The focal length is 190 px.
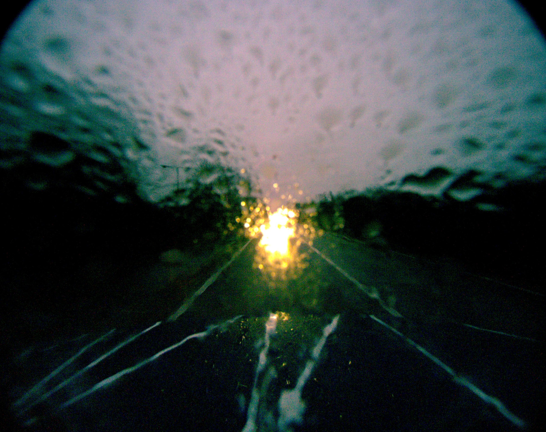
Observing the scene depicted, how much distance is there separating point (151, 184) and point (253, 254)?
39.6 feet

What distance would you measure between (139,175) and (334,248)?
18.4 m

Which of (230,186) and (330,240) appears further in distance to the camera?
(230,186)

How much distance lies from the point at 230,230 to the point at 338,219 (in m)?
16.1

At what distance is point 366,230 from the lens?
63.5 ft

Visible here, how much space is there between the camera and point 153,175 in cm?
1538

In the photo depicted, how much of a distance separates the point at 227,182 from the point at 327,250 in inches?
2545

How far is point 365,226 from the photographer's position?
19.9m

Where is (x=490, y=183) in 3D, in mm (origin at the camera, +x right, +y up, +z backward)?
(22417, 3603, -19870)

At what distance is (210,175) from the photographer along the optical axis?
2282 inches

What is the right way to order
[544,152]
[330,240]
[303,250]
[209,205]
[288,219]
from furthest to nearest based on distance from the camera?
1. [288,219]
2. [209,205]
3. [544,152]
4. [330,240]
5. [303,250]

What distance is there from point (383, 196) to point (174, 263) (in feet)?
122

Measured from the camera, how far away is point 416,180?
3176 centimetres

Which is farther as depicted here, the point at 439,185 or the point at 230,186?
the point at 230,186

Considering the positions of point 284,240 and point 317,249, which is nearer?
point 317,249

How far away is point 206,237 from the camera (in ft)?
55.1

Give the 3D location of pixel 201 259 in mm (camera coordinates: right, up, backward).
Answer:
(-3318, -1879, -8808)

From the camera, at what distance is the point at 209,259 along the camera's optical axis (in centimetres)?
870

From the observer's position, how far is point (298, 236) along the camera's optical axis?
15283 mm

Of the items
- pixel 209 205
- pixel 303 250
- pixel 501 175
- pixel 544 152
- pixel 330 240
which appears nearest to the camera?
pixel 303 250

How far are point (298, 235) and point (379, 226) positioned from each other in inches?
323

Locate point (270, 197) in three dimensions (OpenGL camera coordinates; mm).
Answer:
(-49, 286, -2721)

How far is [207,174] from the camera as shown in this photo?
188 feet
